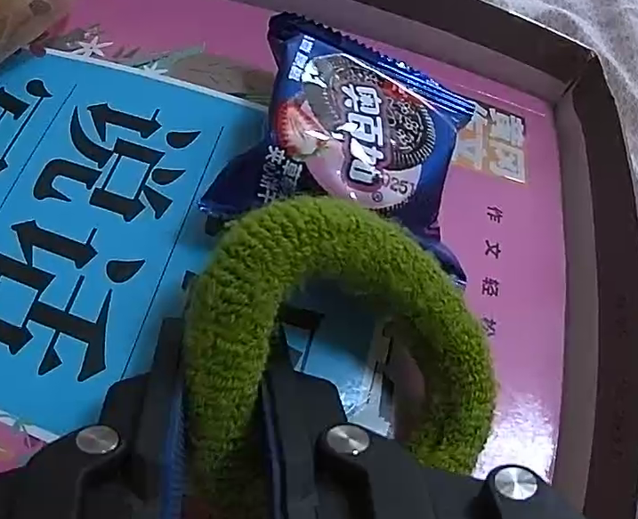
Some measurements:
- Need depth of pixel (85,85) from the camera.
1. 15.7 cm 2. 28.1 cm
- 1
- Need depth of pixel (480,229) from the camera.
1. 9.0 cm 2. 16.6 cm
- 2
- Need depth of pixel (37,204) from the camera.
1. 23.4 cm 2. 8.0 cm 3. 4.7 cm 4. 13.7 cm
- 4
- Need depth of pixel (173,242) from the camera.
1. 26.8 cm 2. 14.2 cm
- 2
